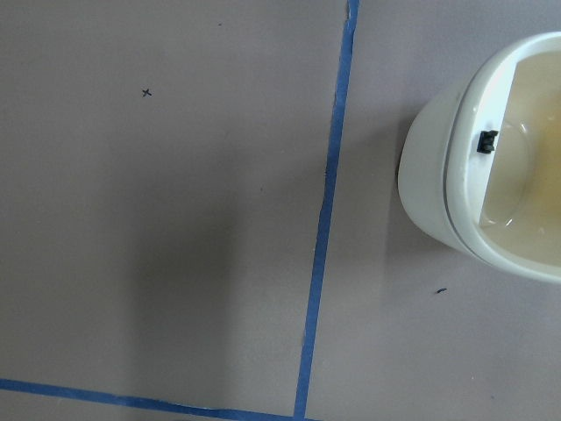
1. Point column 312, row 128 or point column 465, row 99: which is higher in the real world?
Of point column 312, row 128 and point column 465, row 99, point column 465, row 99 is higher.
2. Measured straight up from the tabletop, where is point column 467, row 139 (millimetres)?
Measured up from the tabletop, point column 467, row 139 is at 134 millimeters.
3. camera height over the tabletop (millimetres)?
The camera is 354 millimeters above the tabletop.
